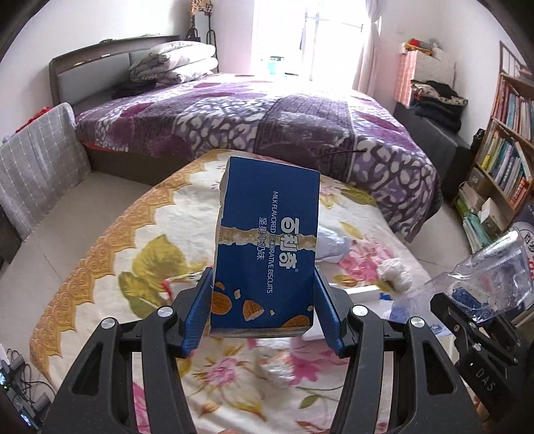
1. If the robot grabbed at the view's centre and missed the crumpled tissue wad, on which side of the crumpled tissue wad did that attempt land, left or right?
left
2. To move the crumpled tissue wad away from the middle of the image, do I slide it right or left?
right
